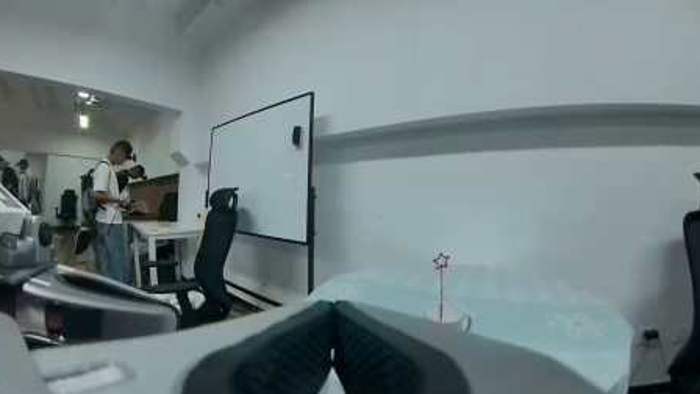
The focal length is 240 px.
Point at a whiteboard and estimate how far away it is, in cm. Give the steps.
Position in the image: (255, 157)
Edge pixels: (257, 235), (262, 110)
Size in pixels = √((262 − 257)² + (235 − 110)²) = 125 px
True size ≈ 87.4 cm
Depth = focal length × true size / size in pixels = 240 × 87.4 / 125 = 167.8 cm
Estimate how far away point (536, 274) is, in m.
0.880
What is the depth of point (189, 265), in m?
2.469
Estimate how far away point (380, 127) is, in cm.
127.9
